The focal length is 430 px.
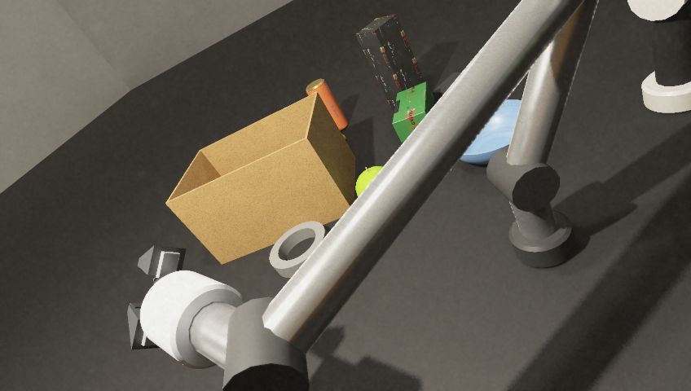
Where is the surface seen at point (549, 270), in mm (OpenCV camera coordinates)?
(236, 87, 496)

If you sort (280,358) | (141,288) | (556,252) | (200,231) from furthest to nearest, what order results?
(141,288), (200,231), (556,252), (280,358)

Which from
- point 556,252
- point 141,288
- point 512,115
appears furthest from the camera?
point 141,288

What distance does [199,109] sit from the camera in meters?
2.17

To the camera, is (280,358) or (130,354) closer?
(280,358)

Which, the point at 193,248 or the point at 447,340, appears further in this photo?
the point at 193,248

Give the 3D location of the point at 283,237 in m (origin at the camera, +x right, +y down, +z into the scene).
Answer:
(-0.113, 0.077, 0.785)

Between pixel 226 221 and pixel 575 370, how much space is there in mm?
606

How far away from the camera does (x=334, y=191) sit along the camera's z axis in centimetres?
75.7

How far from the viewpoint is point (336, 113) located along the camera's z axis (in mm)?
1066

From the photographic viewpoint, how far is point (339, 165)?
2.650 ft

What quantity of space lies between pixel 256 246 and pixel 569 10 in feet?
2.15

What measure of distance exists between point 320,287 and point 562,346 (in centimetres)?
28.6

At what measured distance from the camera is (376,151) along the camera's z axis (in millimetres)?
918

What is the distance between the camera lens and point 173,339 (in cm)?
31.5

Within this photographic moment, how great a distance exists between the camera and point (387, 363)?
0.51 metres

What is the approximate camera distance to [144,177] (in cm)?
166.5

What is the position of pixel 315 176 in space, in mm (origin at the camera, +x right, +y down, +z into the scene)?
(-51, -33, 739)

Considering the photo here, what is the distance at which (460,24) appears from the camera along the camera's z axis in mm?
1275

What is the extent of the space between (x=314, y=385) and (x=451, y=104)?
388 millimetres

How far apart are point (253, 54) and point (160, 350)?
2258 mm

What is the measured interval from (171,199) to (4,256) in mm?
1504
